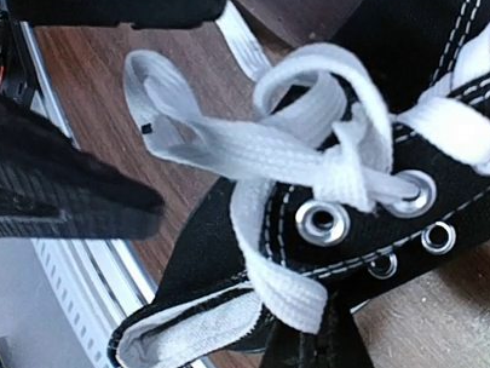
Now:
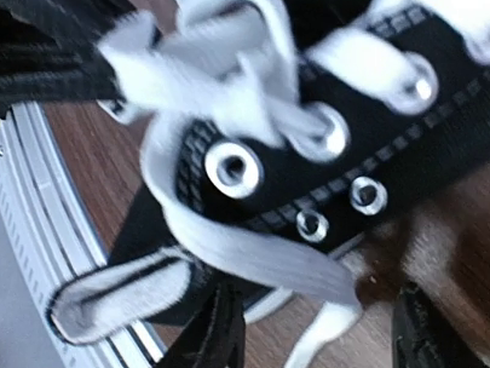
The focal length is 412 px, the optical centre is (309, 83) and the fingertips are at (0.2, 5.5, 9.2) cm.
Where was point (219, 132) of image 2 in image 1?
[312, 196]
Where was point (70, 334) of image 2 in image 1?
out of view
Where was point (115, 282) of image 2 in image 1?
[175, 317]
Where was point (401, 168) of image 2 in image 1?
[472, 214]
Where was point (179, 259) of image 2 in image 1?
[243, 292]
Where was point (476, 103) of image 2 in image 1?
out of view
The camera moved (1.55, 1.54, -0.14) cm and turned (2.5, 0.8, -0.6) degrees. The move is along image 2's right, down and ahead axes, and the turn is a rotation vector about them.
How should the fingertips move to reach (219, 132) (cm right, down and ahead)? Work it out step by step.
Same point in image 1: (312, 196)
Lens distortion: small
Without the rotation = (312, 196) rotated by (-2.5, -0.8, 0.6) degrees = (305, 216)
Parallax in x = 305 - 219 = 86 px
Pixels from centre = 305 - 309 = -4 px
Depth = (focal length * move right - pixels from centre * move ahead) / parallax = (412 * 1.55 - (-4) * (-0.14)) / 86 = (638.6 - 0.56) / 86 = 638.04 / 86 = 7.4 cm
Right of the camera = (x - centre x) * depth / focal length = (219 - 309) * 7.4 / 412 = -1.6 cm
Down from the camera = (y - centre y) * depth / focal length = (132 - 83) * 7.4 / 412 = 0.9 cm
Offset = (right, down, depth) - fingertips = (-1.6, 0.9, 7.4) - (0.2, 5.5, 9.2) = (-1.8, -4.6, -1.8) cm
Between the fingers? no
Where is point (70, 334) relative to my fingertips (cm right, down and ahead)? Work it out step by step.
Same point in image 1: out of view, so can't triangulate
Estimated depth ≈ 9.0 cm
Right of the camera ≈ -7.0 cm
Down from the camera ≈ 7.3 cm
Offset = (right, down, depth) - fingertips = (-7.0, 7.3, 9.0) - (0.2, 5.5, 9.2) = (-7.2, 1.8, -0.2) cm
Between the fingers? no
